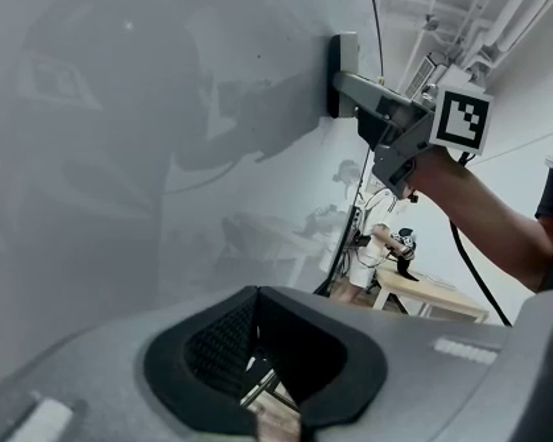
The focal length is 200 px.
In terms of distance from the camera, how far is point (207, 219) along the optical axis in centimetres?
13.9

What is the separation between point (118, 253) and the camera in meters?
0.089

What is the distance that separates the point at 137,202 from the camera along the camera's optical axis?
0.090m

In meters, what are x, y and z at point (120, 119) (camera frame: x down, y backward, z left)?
(-0.045, -0.067, 0.071)

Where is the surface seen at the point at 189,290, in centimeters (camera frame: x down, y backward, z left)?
(5.7, -14.7, 6.7)

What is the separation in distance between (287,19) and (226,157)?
14.3cm

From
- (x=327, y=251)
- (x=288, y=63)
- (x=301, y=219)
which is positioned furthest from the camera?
(x=327, y=251)

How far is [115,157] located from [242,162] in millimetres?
92

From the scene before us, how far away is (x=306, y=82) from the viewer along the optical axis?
18.9 centimetres

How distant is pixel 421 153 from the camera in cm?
20.6

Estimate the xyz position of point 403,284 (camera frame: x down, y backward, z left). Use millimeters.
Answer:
(541, -1509, -1038)

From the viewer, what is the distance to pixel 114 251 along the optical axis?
0.284 ft

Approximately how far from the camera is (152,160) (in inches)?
3.49

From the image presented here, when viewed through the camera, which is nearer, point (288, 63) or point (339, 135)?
point (288, 63)

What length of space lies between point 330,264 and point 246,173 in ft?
2.456

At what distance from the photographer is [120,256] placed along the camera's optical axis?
91 millimetres

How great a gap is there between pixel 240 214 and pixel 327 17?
0.277 meters

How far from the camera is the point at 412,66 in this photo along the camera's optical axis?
1.851 m

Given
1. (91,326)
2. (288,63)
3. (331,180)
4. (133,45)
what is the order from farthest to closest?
1. (331,180)
2. (288,63)
3. (91,326)
4. (133,45)

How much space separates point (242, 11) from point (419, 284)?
218.2cm

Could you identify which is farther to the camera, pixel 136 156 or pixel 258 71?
pixel 258 71

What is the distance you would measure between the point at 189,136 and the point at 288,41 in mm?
136

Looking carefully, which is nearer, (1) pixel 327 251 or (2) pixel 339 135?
(2) pixel 339 135
